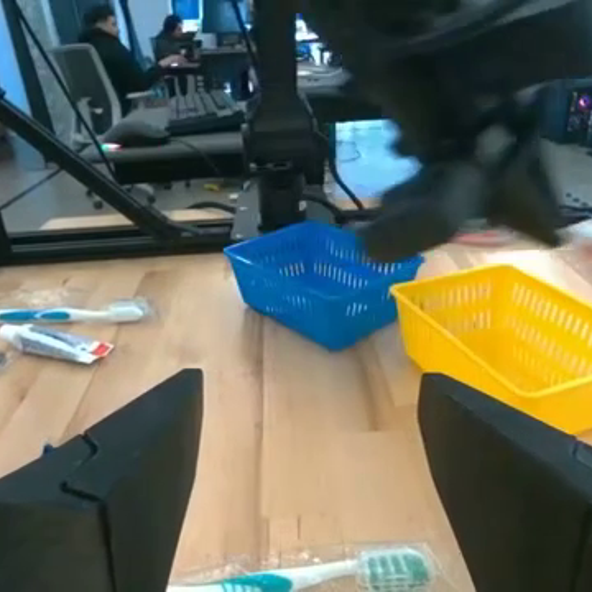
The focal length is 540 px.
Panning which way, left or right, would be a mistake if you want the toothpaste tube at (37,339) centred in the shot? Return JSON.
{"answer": "right"}
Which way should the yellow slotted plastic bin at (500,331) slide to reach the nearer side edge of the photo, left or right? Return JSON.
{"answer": "right"}
